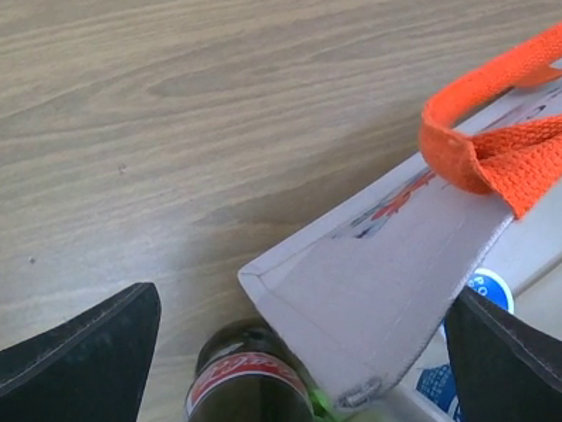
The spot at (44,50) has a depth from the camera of 38 cm.
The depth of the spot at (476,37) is 41 cm.
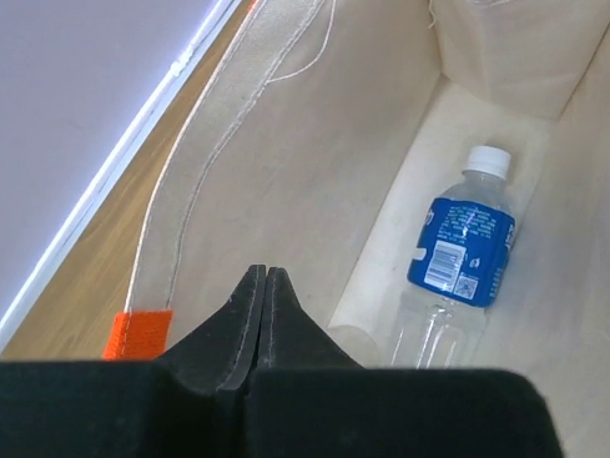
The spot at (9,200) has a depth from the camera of 49 cm.
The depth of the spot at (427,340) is 36 cm.
